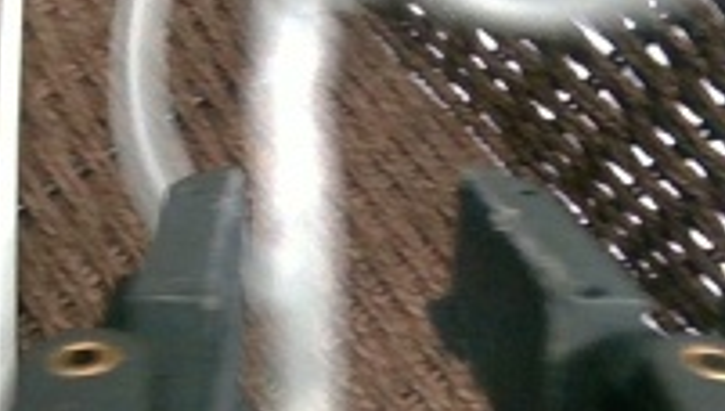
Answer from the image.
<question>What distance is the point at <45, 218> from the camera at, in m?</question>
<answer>0.21 meters</answer>
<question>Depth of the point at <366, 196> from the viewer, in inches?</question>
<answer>9 inches</answer>
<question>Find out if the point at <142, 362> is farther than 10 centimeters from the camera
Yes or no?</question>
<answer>no</answer>
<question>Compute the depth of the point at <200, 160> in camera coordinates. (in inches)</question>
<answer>9 inches</answer>
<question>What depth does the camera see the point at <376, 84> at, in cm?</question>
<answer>26 centimeters</answer>
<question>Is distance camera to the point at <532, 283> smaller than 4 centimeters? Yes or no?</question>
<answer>no</answer>
